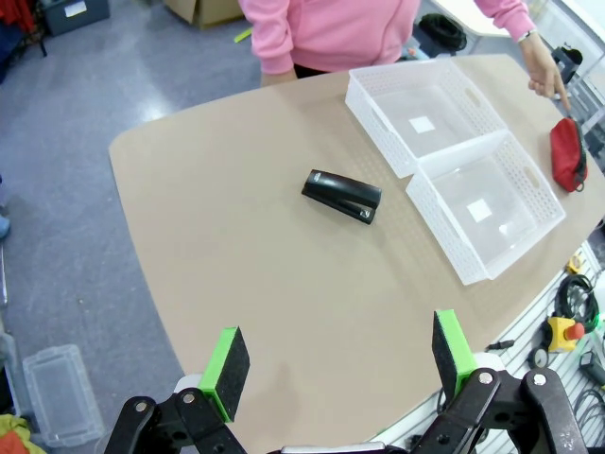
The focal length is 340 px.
the black stapler at (354,198) size along longest axis (centimetres) = 11.0
